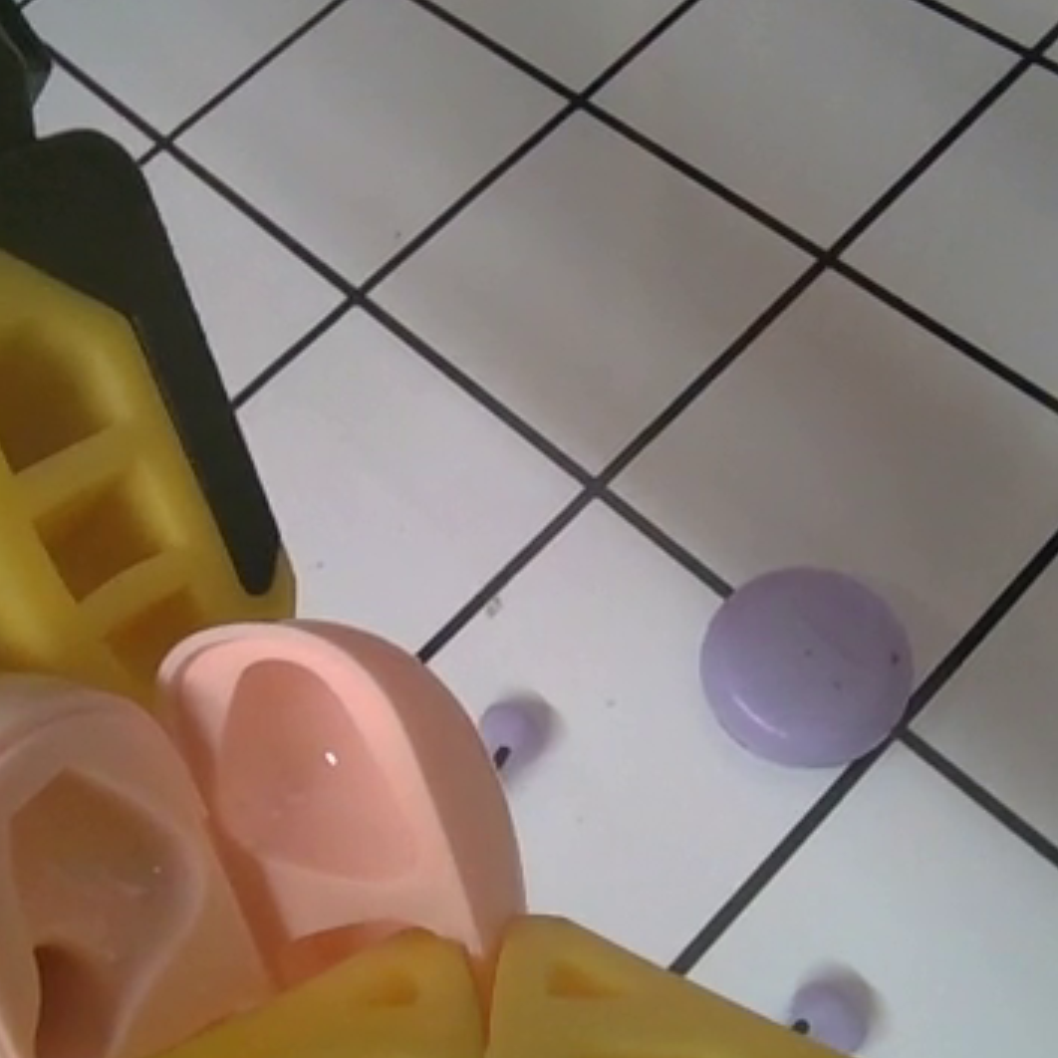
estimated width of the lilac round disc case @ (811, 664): 4.9 centimetres
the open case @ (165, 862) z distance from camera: 8.3 centimetres
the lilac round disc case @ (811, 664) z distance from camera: 27.9 centimetres
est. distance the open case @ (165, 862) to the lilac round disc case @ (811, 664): 22.1 centimetres
